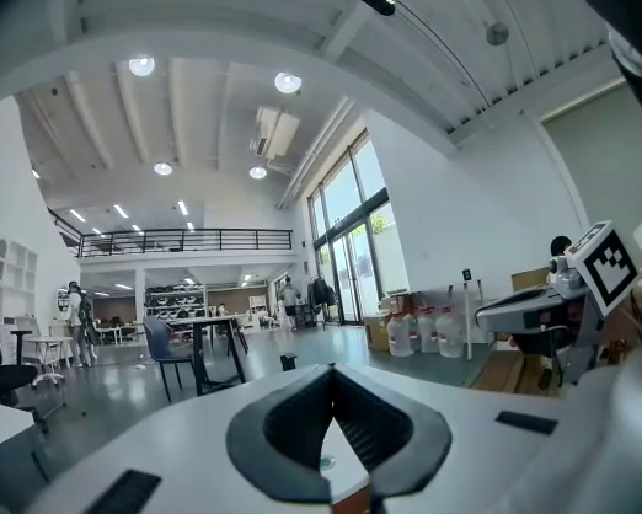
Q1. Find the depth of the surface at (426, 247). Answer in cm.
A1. Estimated at 246.7 cm.

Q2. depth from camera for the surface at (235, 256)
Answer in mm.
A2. The camera is 5706 mm from the surface at (235, 256).

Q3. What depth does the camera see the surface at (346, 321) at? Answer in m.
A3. Its depth is about 4.699 m.

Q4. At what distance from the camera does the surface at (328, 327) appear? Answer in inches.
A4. Its depth is about 188.8 in.

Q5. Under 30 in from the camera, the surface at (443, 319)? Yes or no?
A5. No.

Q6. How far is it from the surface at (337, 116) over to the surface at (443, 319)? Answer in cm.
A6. Looks like 449.7 cm.

